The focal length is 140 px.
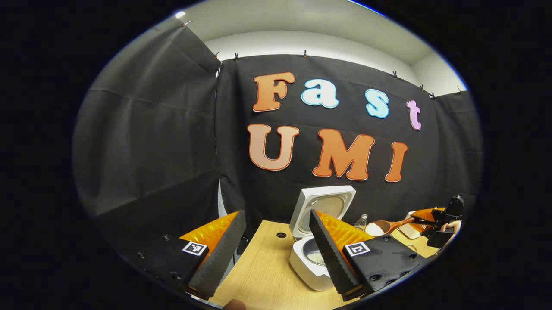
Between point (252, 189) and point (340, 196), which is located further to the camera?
point (252, 189)

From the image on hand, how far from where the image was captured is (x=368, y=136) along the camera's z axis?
2.156 feet

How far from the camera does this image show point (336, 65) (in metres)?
0.646

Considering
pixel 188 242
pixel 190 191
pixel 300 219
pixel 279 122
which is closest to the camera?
pixel 188 242

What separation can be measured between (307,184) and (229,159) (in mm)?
526

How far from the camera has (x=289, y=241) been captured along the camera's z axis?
61.2cm

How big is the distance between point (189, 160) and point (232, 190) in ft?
1.375

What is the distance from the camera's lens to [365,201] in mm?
702

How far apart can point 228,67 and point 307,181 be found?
3.494ft

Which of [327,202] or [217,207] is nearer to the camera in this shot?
[327,202]

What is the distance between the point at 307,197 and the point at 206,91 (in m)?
0.863

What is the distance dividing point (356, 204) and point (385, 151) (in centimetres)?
41.8

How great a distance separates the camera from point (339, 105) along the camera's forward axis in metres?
0.686

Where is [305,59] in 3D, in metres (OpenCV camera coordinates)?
(0.189, -0.741, 0.685)

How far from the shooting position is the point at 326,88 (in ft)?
2.248

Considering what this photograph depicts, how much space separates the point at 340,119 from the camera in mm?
695

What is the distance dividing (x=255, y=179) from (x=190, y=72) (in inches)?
33.49

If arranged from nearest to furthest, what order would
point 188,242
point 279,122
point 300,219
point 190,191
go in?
point 188,242 < point 300,219 < point 190,191 < point 279,122

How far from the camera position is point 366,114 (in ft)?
2.140

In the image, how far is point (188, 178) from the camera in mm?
579

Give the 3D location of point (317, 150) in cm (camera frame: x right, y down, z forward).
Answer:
(22.1, -4.0, 73.9)

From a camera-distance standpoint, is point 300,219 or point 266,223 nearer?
point 300,219

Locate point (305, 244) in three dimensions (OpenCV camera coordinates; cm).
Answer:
(10.5, 36.8, 40.6)
